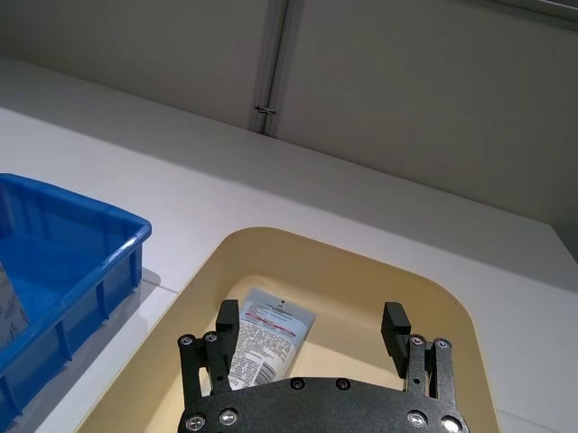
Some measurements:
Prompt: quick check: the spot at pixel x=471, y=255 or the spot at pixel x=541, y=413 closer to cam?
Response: The spot at pixel x=541, y=413.

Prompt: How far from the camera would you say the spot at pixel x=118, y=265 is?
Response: 31.8 cm.

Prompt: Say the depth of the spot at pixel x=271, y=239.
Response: 37.6 cm.

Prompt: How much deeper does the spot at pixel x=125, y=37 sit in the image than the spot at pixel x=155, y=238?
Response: 33.2 cm.

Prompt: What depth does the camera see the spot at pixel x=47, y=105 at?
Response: 68.9 cm.

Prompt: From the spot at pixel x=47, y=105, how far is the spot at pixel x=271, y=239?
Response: 60.1 cm.

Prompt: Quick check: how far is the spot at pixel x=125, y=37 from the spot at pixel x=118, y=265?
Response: 66.9 cm.

